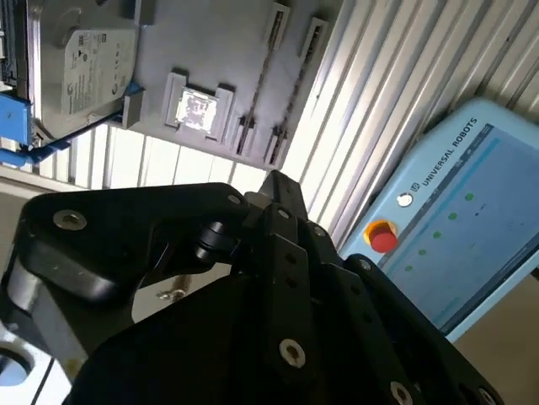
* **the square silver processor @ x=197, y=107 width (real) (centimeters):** 3.7
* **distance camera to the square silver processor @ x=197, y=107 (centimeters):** 33.2
